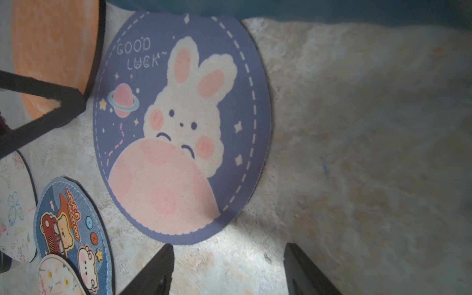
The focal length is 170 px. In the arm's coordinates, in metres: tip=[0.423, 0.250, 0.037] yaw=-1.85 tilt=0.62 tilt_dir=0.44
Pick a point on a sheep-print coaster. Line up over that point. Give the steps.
Sheep-print coaster: pixel (182, 101)
Spot straight below the gripper: (242, 234)
Gap right in the picture: about -0.048 m
Gap up in the picture: about 0.086 m
Picture right, in the arm's axes = (cos(yaw), sin(yaw)) = (cos(-1.85), sin(-1.85)) = (-0.276, -0.961)
Picture up, in the arm's axes = (-sin(yaw), cos(yaw)) = (0.961, -0.276)
Move = gap right * picture right + gap up * picture up = -0.048 * (-0.276, -0.961) + 0.086 * (0.961, -0.276) = (0.096, 0.022) m
New position = tip + move = (0.423, 0.250) + (0.096, 0.022) = (0.519, 0.272) m
Length of the move = sqrt(0.096^2 + 0.022^2) = 0.098 m
Lined up before the move (within 0.02 m)? 0.098 >= 0.02, so no
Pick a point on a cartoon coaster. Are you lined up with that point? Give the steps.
Cartoon coaster: pixel (69, 231)
Spot straight below the gripper: (242, 234)
Gap right in the picture: about -0.236 m
Gap up in the picture: about -0.046 m
Picture right, in the arm's axes = (cos(yaw), sin(yaw)) = (cos(-1.85), sin(-1.85)) = (-0.276, -0.961)
Picture up, in the arm's axes = (-sin(yaw), cos(yaw)) = (0.961, -0.276)
Move = gap right * picture right + gap up * picture up = -0.236 * (-0.276, -0.961) + (-0.046) * (0.961, -0.276) = (0.021, 0.239) m
New position = tip + move = (0.423, 0.250) + (0.021, 0.239) = (0.444, 0.489) m
Length of the move = sqrt(0.021^2 + 0.239^2) = 0.240 m
Lined up (within 0.02 m)? 0.240 >= 0.02, so no
